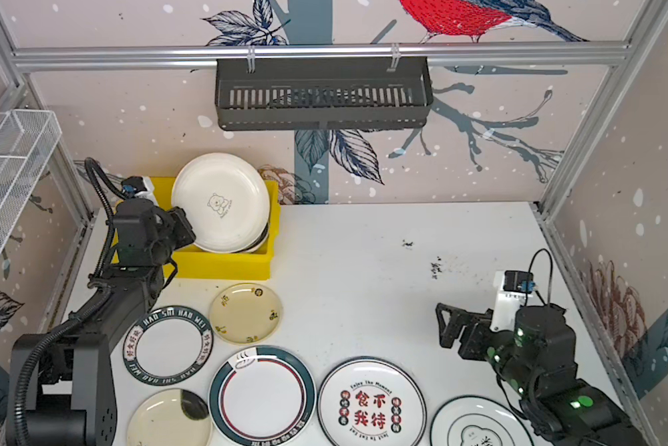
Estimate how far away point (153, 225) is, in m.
0.76
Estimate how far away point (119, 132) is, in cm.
111.7
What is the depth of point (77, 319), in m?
0.54
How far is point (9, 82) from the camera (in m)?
0.98
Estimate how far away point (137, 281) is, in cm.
68.1
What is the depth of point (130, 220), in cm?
72.4
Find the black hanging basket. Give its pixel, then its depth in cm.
(324, 93), 108.6 cm
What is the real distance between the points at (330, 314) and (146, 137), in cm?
59.3
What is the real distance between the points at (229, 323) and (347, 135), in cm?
51.9
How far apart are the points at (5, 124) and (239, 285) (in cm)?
55.1
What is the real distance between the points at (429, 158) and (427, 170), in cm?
3.8
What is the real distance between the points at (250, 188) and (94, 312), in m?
0.50
